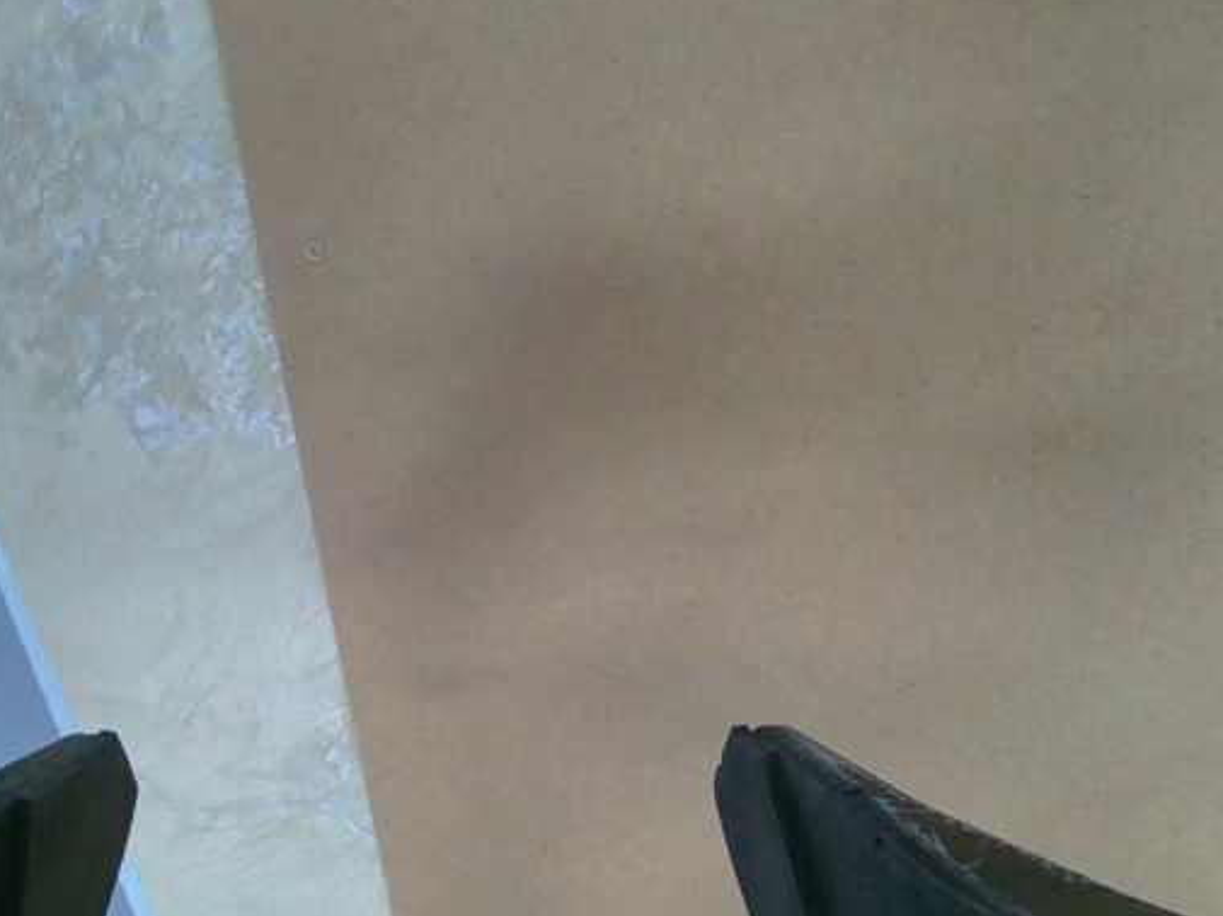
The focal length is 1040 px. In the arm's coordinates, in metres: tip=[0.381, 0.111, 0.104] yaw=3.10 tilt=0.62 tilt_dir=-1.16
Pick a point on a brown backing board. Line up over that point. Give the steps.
Brown backing board: at (887, 335)
Going straight down, the gripper lands at: (565, 588)
Offset right in the image ≈ 0.061 m
Offset up in the image ≈ 0.055 m
Image right, in the arm's axes = (cos(yaw), sin(yaw)) = (cos(3.10), sin(3.10)) = (-0.999, 0.042)
Image up, in the arm's axes = (-sin(yaw), cos(yaw)) = (-0.042, -0.999)
Move = offset right × image right + offset up × image up = 0.061 × (-0.999, 0.042) + 0.055 × (-0.042, -0.999) = (-0.063, -0.052) m
Goal = tip + move = (0.381, 0.111) + (-0.063, -0.052) = (0.318, 0.059) m
Distance to move = √((-0.063)² + (-0.052)²) = 0.082 m
Lined up to begin with (within 0.02 m)? 0.082 ≥ 0.02, so no
